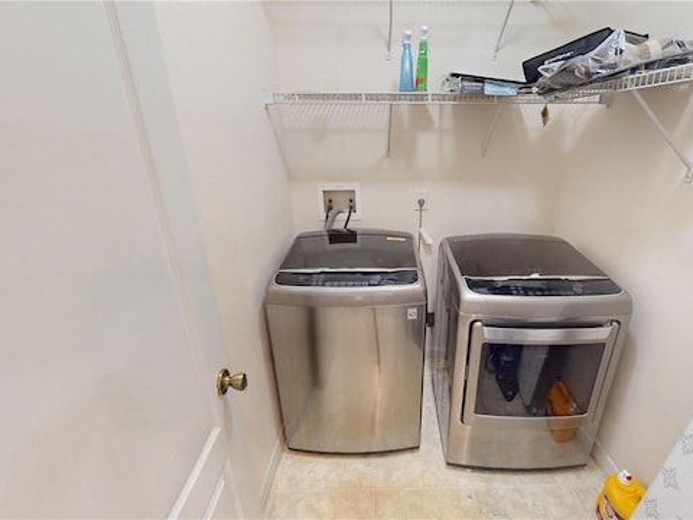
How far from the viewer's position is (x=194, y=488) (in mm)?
670

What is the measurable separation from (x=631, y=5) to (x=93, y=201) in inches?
75.7

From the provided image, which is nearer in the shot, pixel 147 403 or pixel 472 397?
pixel 147 403

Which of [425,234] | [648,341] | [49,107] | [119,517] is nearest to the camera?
[49,107]

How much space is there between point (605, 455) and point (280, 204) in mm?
1891

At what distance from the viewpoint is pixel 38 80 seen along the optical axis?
0.40 metres

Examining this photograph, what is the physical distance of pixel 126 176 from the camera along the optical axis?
1.71 ft

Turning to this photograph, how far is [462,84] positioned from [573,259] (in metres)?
0.91

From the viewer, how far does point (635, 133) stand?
1174 mm

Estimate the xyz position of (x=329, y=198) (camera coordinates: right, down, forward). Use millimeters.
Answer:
(-74, -338, 1897)

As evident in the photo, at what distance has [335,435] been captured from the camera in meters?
1.57

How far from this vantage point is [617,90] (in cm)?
101

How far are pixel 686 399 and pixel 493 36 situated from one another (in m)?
1.67

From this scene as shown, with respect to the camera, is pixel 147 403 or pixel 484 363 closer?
pixel 147 403

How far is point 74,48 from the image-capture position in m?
0.44

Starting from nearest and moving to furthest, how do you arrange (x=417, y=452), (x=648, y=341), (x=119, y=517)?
(x=119, y=517) < (x=648, y=341) < (x=417, y=452)

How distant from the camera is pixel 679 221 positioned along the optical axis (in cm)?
99

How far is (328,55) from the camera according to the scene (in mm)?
1643

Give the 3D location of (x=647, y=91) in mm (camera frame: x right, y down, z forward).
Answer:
(1094, -610, 1101)

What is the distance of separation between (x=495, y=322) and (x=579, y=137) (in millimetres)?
1110

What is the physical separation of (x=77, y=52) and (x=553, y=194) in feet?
6.57

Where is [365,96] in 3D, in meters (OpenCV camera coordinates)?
(0.09, -0.69, 1.43)
